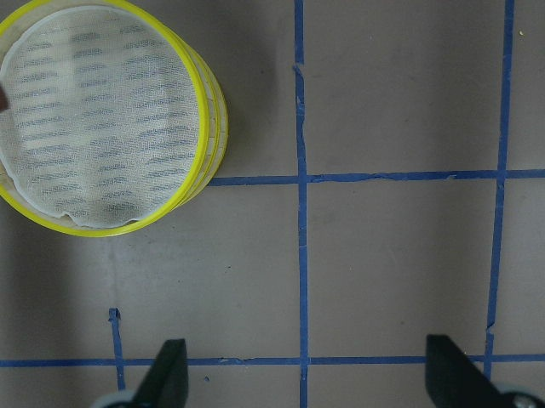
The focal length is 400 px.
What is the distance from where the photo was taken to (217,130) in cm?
40.8

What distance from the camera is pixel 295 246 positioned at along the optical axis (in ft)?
1.620

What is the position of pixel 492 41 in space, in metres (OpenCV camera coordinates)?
(0.247, -0.185, 0.447)

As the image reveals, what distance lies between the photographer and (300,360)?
0.519m

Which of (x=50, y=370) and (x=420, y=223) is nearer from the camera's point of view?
(x=420, y=223)

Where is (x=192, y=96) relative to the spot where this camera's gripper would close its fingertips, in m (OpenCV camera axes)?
(-0.090, -0.161, 0.219)

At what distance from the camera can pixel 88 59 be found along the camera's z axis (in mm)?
379

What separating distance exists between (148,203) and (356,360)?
1.088 ft

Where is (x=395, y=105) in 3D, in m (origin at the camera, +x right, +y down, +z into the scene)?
(0.141, -0.115, 0.462)

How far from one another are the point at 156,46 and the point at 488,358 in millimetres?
539

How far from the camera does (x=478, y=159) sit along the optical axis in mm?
469

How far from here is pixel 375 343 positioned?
51.1cm

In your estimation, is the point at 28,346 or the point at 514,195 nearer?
the point at 514,195

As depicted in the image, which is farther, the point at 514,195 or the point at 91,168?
the point at 514,195

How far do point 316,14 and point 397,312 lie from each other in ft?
1.227

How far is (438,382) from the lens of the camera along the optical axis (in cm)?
13.5

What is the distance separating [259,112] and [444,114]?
0.711 feet

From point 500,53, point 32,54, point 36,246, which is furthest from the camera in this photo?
point 36,246

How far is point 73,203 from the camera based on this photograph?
1.316 feet

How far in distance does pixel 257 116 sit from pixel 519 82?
30.4cm

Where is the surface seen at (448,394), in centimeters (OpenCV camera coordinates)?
(5.6, 6.2, 12.7)

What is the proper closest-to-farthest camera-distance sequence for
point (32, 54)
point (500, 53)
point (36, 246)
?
point (32, 54)
point (500, 53)
point (36, 246)

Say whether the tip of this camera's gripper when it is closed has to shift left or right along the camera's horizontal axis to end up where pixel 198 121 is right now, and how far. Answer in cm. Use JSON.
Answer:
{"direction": "left", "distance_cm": 8.5}

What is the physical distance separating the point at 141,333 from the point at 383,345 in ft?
1.035

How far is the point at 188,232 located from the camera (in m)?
0.496

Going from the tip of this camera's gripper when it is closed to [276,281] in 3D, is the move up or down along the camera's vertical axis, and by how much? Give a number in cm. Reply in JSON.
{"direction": "down", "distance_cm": 4.1}

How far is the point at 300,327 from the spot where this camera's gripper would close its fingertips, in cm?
36.6
